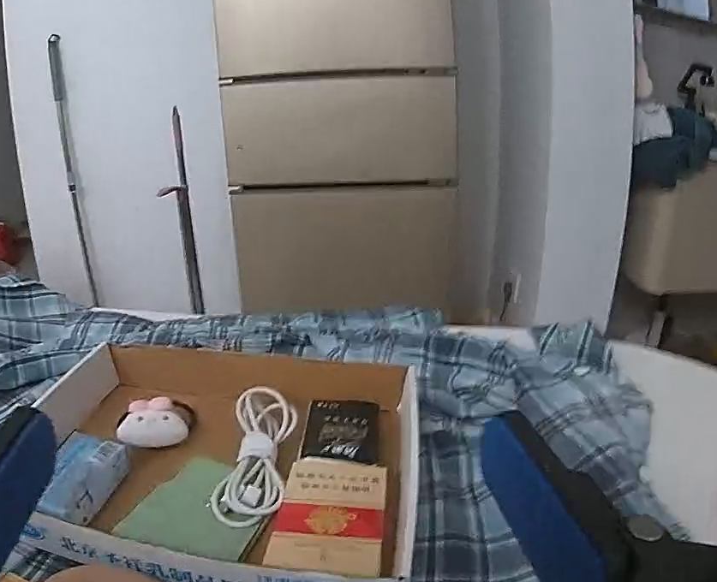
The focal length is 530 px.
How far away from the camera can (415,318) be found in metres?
0.52

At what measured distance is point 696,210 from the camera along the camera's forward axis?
1.22 m

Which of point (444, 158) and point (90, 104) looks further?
point (90, 104)

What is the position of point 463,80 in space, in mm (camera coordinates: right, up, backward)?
(352, 659, -1562)

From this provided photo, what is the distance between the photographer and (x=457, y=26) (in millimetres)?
1493

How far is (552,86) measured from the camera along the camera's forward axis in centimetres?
114.6

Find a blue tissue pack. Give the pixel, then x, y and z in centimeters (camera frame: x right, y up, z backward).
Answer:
[88, 476], at (-15.1, -11.1, -26.3)

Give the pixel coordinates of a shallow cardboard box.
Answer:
(403, 463)

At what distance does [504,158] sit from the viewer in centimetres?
159.2

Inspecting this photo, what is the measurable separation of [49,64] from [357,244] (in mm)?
1264

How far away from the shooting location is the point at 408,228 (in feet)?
3.92

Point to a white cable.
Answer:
(258, 459)

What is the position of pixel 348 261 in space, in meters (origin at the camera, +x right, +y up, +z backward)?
(-0.024, 0.069, -1.228)

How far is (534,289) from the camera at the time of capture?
54.61 inches

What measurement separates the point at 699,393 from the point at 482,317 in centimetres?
130.7

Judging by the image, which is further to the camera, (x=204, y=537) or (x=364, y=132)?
(x=364, y=132)

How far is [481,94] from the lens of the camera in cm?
157.8

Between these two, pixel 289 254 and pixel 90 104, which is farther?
pixel 90 104

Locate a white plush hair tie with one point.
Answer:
[152, 424]

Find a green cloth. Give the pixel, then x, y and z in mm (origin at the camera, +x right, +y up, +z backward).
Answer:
(189, 514), at (-91, -129, -268)

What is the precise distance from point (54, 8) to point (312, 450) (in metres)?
1.80

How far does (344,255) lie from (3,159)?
302.4cm
